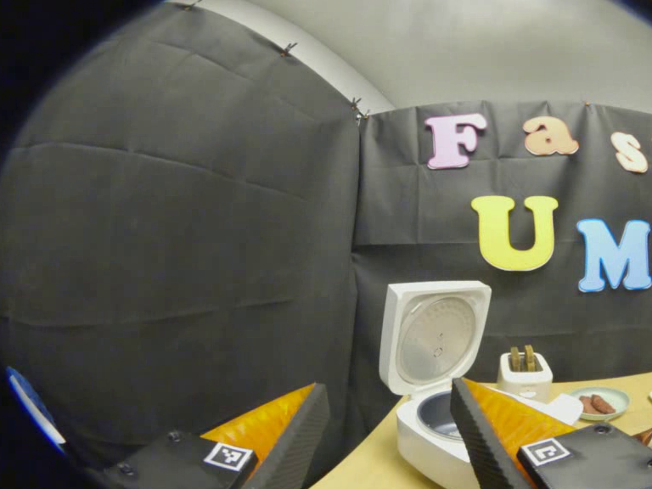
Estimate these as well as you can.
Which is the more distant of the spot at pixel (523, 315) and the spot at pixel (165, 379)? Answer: the spot at pixel (523, 315)
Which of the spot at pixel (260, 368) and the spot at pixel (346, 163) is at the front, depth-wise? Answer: the spot at pixel (260, 368)
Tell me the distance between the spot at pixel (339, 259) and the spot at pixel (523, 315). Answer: 78.9 cm
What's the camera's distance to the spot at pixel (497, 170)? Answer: 94.0 cm
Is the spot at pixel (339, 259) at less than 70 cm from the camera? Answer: no
